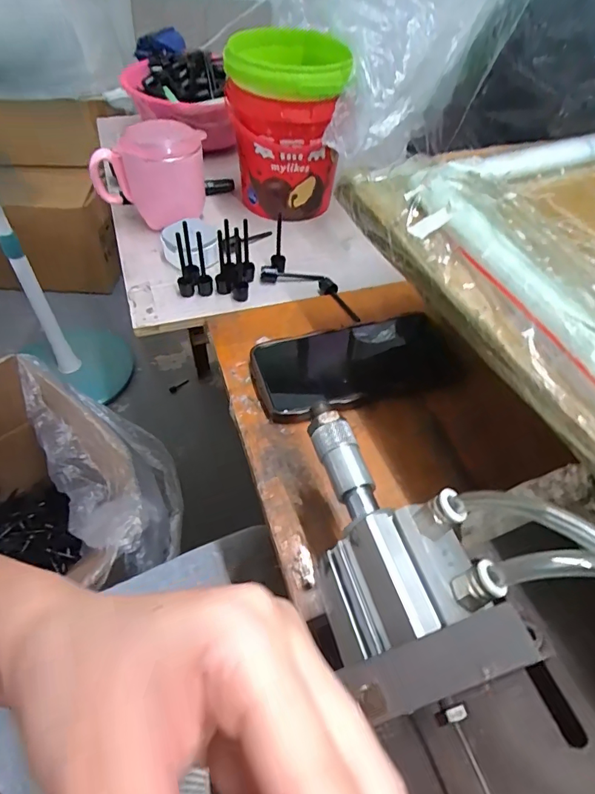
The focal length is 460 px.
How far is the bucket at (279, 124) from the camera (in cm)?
51.4
